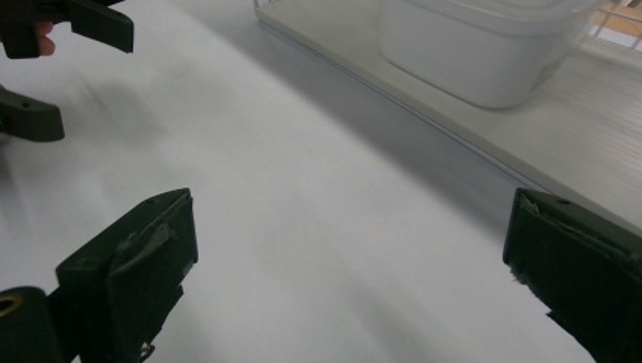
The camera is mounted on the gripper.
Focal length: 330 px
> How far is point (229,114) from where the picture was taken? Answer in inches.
10.2 in
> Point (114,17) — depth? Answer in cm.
21.7 cm
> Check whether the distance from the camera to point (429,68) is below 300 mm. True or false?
true
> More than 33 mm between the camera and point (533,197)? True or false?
true
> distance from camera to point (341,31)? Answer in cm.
29.0 cm
